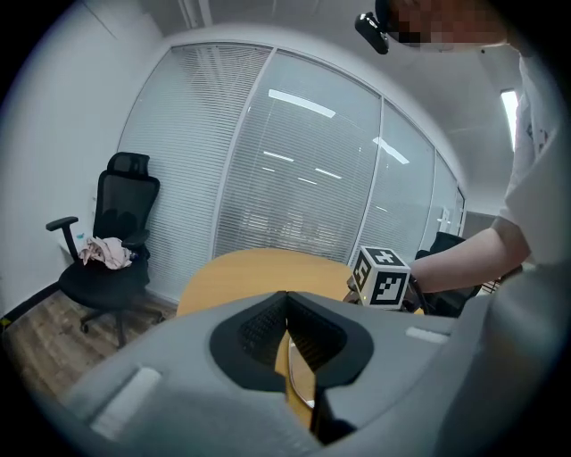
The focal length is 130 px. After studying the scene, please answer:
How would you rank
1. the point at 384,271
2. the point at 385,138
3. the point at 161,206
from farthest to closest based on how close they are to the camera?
the point at 385,138
the point at 161,206
the point at 384,271

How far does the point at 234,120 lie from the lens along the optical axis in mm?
770

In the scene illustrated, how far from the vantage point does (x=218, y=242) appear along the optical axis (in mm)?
912

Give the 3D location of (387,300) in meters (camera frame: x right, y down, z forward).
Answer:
(0.146, 0.107, 0.151)

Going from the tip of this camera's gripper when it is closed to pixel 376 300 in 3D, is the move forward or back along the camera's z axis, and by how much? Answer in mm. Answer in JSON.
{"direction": "forward", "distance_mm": 44}

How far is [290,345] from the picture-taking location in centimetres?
23.1

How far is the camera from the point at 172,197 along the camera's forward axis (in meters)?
0.802

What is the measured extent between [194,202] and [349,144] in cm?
125.4

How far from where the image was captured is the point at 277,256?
2.508ft

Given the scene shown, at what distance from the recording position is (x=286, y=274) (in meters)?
0.573

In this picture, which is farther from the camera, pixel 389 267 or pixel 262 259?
pixel 262 259

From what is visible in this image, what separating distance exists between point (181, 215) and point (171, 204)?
0.114m

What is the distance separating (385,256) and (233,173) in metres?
0.930

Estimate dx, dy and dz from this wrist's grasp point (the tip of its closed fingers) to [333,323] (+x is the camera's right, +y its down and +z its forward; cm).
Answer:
(1.8, 0.0, -4.8)

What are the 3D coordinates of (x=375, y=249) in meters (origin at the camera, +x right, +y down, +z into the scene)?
(0.155, 0.040, 0.205)

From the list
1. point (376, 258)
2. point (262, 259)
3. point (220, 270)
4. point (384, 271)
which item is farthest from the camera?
point (262, 259)

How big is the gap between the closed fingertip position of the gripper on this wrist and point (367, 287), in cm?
12.5

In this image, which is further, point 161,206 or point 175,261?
point 175,261

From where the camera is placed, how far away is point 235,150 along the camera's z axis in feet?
2.671

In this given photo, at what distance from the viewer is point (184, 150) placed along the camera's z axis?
752 millimetres

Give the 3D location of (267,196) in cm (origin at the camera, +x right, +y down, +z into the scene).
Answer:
(-12.5, -20.2, 90.6)

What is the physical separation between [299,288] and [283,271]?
132 mm

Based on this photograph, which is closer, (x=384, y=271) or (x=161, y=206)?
(x=384, y=271)

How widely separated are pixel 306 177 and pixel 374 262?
857 mm

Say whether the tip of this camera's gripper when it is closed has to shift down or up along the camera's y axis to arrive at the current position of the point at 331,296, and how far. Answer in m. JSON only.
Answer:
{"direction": "down", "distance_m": 0.217}

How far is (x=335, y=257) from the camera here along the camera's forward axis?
3.528ft

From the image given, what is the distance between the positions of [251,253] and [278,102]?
1.078 m
